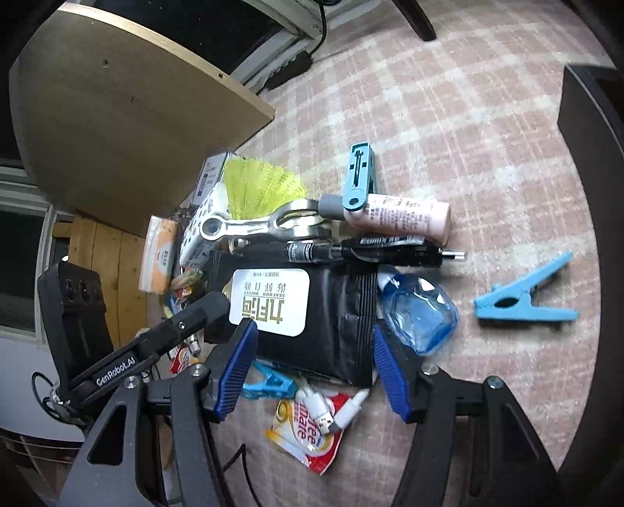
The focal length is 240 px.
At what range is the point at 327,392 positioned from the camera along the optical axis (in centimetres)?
14.2

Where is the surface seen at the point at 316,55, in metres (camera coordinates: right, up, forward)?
(0.005, 0.219, 0.188)

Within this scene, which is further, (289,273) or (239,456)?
(239,456)

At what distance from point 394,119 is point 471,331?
0.431ft

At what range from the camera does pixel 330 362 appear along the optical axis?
11.8cm

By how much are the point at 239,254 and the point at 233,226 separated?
0.024 metres

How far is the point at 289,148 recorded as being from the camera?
0.193 m

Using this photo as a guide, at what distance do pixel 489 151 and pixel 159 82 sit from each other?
0.920ft

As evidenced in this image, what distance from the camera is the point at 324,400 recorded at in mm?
137

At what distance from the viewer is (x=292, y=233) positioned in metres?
0.141

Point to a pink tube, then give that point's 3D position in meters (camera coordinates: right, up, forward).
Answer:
(398, 218), at (0.040, 0.019, 0.106)

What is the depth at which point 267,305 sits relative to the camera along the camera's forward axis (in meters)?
0.146

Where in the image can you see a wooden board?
[117,117]

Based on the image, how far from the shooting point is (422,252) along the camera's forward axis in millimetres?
97

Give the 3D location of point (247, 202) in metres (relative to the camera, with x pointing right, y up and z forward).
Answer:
(-0.042, 0.038, 0.149)

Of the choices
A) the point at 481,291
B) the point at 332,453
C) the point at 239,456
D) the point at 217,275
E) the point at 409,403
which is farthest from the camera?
the point at 239,456

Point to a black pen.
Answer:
[363,250]

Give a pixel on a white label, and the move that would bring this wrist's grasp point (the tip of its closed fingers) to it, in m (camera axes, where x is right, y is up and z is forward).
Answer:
[292, 304], offset (-0.012, 0.011, 0.007)

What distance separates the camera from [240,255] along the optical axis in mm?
167

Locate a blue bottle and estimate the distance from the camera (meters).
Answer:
[421,312], 0.106 meters

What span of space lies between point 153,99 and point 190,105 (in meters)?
0.048

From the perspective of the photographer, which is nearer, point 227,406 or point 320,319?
point 227,406
